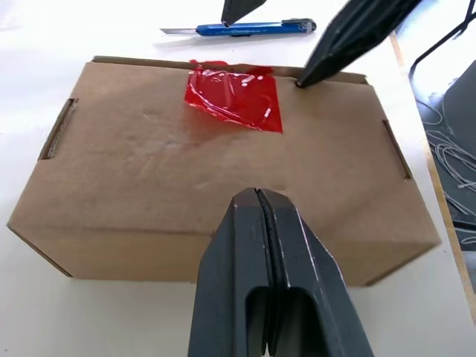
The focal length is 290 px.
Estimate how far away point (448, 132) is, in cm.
96.4
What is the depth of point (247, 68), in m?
0.153
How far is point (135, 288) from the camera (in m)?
0.135
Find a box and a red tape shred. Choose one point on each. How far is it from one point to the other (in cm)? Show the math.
Box: at (137, 175), depth ≈ 11.1 cm
Red tape shred: at (240, 98), depth ≈ 13.9 cm
Offset in the image plane ≈ 5.4 cm
Depth offset = 13.9 - 11.1 = 2.8 cm
Straight-line distance = sqrt(offset in the image plane^2 + depth offset^2) = sqrt(5.4^2 + 2.8^2) = 6.1 cm
